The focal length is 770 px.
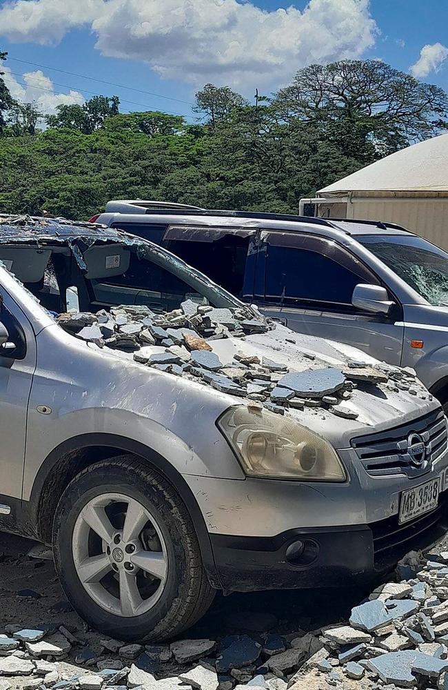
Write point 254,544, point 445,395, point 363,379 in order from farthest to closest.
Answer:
point 445,395 → point 363,379 → point 254,544

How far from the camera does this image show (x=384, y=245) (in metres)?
6.43

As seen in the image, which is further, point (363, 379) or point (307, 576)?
point (363, 379)

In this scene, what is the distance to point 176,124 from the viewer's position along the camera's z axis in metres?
55.7

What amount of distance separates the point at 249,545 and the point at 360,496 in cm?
50

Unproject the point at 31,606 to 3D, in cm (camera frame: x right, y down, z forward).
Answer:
(-92, 125, 366)

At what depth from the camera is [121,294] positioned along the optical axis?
17.0 feet

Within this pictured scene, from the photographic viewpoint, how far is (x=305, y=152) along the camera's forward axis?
38.9 m

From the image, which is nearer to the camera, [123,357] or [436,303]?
[123,357]

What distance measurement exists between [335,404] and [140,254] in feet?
7.54

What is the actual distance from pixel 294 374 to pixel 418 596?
112 cm

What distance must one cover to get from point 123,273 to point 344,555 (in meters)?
2.80

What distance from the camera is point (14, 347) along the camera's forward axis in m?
3.60

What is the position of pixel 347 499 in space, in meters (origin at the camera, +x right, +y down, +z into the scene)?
(0.50, 0.63, 3.11)

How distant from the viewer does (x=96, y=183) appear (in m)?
44.0

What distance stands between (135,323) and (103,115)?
79.3 meters

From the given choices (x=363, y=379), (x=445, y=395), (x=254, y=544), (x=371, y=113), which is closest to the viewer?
(x=254, y=544)

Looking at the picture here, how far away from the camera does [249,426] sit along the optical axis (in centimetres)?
311

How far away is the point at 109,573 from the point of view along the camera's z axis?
3355 mm

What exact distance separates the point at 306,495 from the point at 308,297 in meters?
3.27

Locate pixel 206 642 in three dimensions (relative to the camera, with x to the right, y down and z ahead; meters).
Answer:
(-0.07, 1.24, 3.20)

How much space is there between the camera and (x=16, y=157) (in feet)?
160

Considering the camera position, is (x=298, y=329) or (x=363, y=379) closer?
(x=363, y=379)
